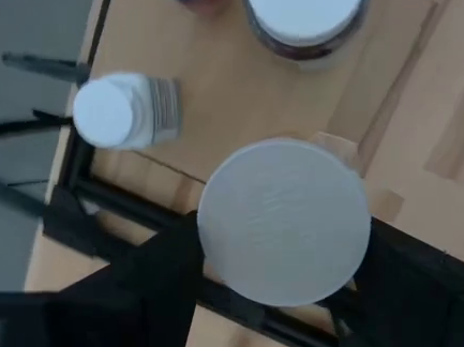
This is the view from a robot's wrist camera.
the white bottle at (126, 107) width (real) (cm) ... 5
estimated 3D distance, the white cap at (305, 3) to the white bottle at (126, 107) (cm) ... 12
